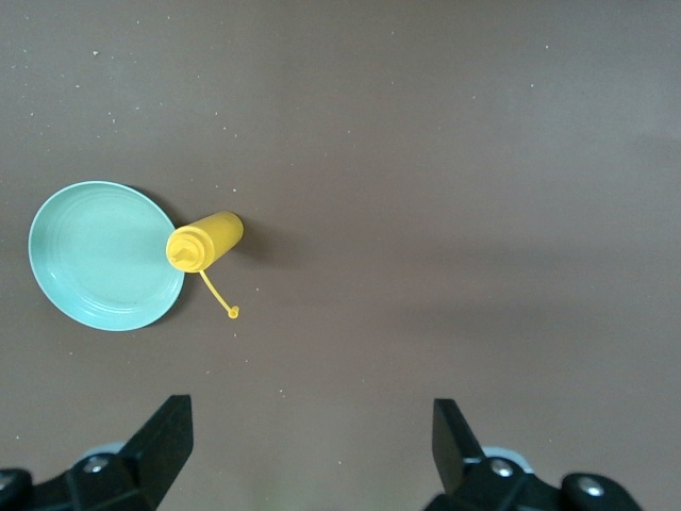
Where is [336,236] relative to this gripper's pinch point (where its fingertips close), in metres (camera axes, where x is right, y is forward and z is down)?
(0.002, 0.382, -0.087)

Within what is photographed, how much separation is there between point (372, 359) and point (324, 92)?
36.5cm

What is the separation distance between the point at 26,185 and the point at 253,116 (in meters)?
0.310

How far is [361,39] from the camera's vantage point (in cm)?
49.0

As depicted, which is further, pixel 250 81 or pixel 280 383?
pixel 280 383

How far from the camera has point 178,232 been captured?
393 millimetres

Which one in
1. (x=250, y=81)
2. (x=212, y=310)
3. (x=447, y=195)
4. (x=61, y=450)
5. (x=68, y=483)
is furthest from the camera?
(x=61, y=450)

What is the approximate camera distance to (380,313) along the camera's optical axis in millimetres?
573

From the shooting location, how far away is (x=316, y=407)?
0.608 metres

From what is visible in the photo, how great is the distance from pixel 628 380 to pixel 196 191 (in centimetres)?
67.0

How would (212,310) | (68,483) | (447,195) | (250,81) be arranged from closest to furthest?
(68,483), (250,81), (447,195), (212,310)

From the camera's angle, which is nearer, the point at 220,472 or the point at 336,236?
the point at 336,236

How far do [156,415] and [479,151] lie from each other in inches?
19.37

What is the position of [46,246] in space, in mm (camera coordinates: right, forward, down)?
(-385, 529, -14)

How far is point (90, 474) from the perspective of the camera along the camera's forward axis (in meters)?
0.101

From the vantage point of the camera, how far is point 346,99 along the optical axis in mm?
506

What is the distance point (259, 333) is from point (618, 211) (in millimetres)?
515

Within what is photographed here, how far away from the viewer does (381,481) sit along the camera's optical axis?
640 mm

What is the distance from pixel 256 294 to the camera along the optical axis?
1.853 feet

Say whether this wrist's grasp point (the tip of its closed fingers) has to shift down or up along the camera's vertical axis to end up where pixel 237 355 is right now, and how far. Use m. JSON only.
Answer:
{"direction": "down", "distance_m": 0.080}

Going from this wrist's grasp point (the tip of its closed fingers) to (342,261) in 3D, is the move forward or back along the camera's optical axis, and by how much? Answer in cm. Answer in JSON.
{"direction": "forward", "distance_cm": 39.1}

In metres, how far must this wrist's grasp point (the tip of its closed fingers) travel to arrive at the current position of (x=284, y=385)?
0.460

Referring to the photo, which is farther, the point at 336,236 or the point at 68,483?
the point at 336,236

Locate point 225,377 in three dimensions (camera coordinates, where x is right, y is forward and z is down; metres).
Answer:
(-0.172, 0.596, 0.174)

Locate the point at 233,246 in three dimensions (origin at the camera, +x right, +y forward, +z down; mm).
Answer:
(-147, 550, -15)

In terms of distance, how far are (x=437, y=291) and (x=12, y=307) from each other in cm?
59.0

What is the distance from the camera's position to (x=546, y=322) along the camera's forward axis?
579mm
